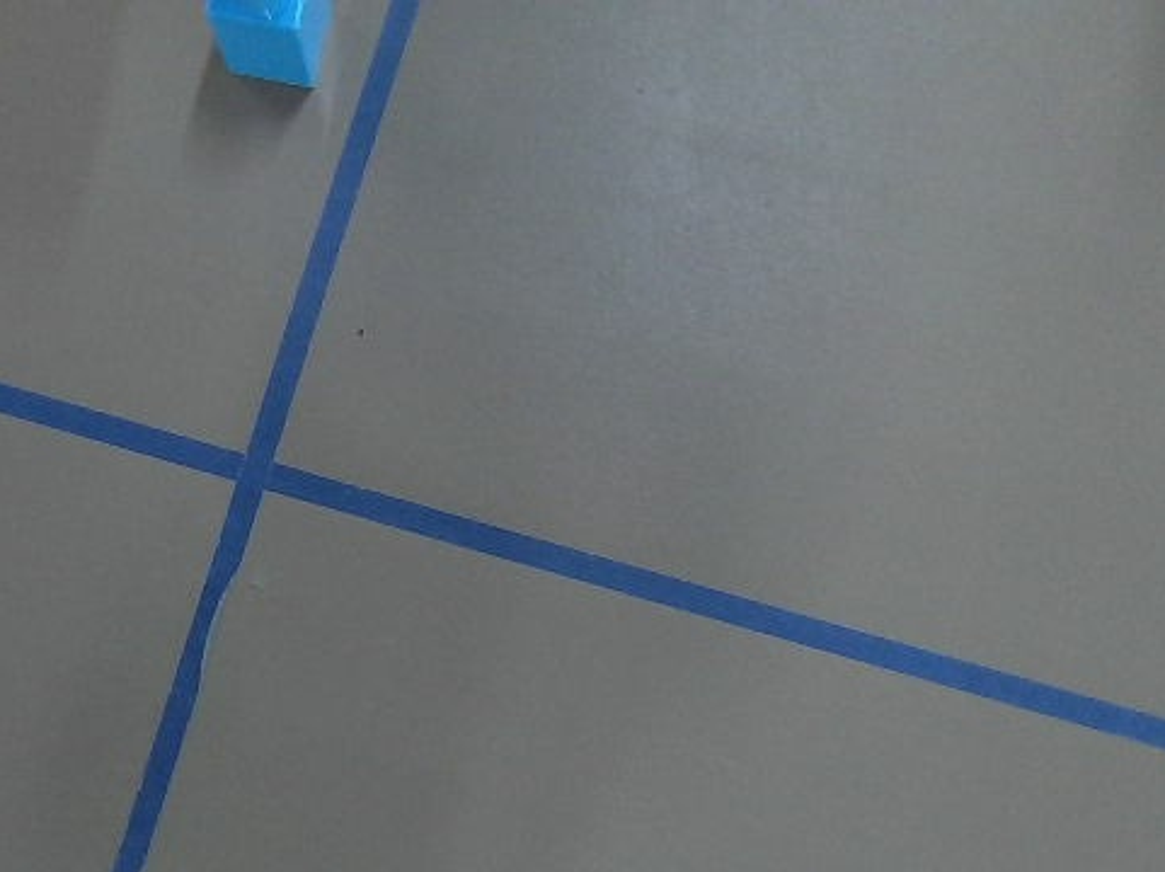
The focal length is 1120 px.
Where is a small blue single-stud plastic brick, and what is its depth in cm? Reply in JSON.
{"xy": [272, 37], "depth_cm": 36.9}
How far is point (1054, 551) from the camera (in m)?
0.381
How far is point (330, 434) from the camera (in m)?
0.387
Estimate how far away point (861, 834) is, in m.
0.375
